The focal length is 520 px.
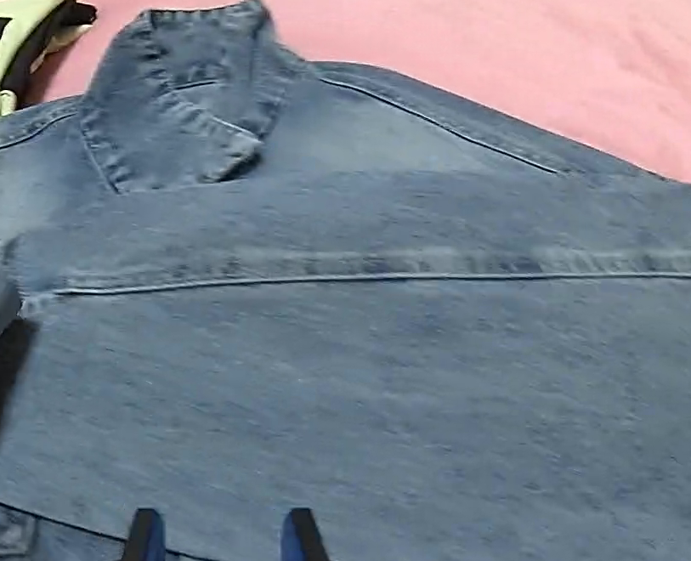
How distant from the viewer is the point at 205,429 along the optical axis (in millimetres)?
187

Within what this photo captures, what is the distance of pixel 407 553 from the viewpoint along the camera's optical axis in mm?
163

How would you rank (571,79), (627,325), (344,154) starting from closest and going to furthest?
1. (627,325)
2. (344,154)
3. (571,79)

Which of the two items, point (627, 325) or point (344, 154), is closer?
point (627, 325)

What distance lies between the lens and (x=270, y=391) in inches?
7.70

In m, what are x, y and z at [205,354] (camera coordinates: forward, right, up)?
(0.204, -0.056, -0.029)

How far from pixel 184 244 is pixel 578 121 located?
24.4 cm

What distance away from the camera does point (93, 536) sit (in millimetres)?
166

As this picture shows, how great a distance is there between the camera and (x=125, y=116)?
296mm

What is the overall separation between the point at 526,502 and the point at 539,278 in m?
0.097

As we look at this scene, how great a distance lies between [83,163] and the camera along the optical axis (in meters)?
0.279

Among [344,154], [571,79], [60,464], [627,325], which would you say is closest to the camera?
[60,464]

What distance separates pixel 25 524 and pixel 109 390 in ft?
0.224

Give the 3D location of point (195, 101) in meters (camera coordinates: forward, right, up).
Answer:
(0.295, -0.083, 0.110)

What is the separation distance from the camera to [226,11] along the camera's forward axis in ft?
1.021

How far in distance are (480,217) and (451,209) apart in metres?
0.014

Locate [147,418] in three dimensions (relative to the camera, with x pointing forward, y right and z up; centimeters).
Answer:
(18.8, -7.6, -5.3)

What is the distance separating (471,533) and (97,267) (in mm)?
198

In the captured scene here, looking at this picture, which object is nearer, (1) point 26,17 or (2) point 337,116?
(2) point 337,116

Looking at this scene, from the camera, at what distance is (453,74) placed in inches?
12.68

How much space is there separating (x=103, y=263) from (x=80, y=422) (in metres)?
0.079

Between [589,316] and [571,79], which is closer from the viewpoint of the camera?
[589,316]

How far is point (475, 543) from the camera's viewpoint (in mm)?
164
